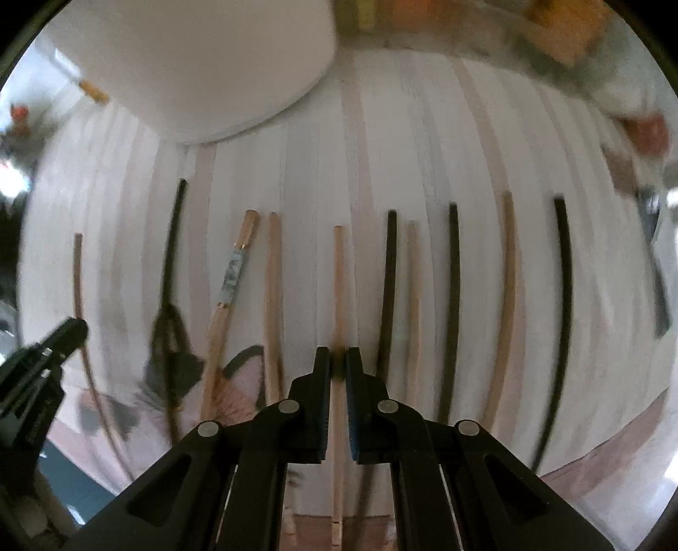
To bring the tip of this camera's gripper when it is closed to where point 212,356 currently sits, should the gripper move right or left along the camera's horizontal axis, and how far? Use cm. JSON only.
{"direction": "left", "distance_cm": 5.6}

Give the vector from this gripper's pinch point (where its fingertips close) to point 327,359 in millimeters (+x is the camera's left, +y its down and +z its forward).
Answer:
(5, -10, -33)

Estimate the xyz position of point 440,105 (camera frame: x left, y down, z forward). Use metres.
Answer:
(-0.047, -0.085, 0.091)

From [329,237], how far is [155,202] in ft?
0.31

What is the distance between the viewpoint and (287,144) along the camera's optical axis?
98 millimetres

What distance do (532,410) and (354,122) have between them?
155 mm

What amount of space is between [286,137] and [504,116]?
0.11m

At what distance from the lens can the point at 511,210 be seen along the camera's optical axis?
8.8cm

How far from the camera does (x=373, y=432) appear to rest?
0.221 ft

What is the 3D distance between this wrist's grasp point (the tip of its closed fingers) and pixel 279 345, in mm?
42

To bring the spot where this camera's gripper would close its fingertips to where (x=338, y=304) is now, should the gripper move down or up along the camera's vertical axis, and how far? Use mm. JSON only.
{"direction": "up", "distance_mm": 31}

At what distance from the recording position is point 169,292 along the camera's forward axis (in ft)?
0.34

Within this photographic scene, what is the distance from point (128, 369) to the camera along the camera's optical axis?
0.346 ft

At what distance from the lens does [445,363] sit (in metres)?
0.09

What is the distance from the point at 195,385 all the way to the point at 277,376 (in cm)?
4.2

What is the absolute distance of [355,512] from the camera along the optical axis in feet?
0.30

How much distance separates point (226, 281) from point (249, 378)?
41mm

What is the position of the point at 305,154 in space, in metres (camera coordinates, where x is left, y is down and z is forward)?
(0.014, -0.056, 0.097)

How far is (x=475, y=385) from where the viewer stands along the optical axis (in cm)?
9.1

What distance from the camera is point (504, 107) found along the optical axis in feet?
0.29

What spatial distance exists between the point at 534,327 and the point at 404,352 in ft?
0.20

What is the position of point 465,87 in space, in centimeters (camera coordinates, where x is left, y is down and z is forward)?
(-6.4, -10.2, 8.9)
